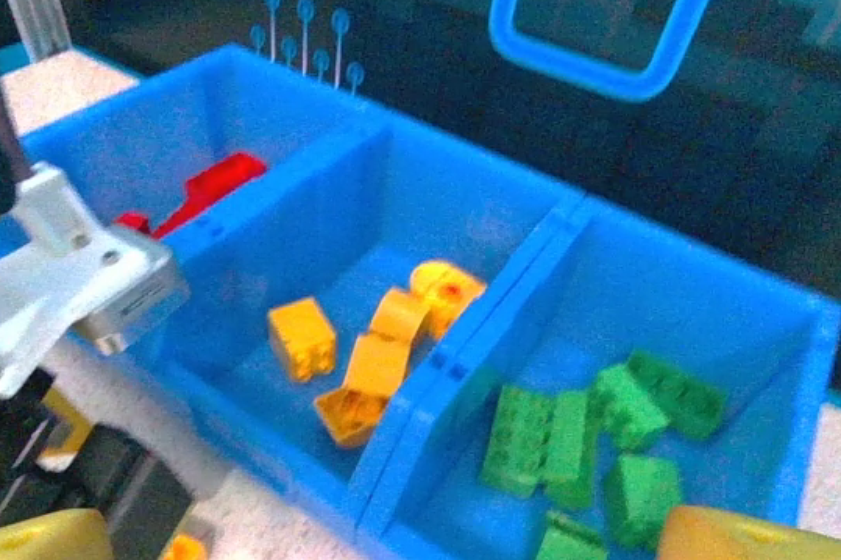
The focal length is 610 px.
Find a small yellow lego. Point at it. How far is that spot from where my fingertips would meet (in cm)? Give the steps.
Where the fingertips would meet: pixel (384, 540), depth ≈ 9.3 cm
Small yellow lego: pixel (301, 334), depth ≈ 38.6 cm
Forward = object depth − fingertip depth = 38.6 − 9.3 = 29.3 cm
Right of the fingertips ≈ -4.8 cm
Down from the fingertips ≈ -2.1 cm
Distance = √(forward² + right² + down²) = √(29.3² + (-4.8)² + (-2.1)²) = 29.8 cm
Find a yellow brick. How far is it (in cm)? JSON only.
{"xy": [378, 365], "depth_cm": 34.5}
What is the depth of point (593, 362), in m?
0.429
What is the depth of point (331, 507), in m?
0.291
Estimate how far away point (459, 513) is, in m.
0.347
